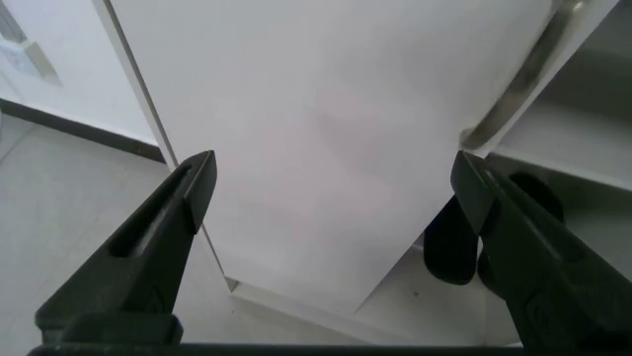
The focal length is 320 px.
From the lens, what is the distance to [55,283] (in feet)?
1.944

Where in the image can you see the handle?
(529,73)
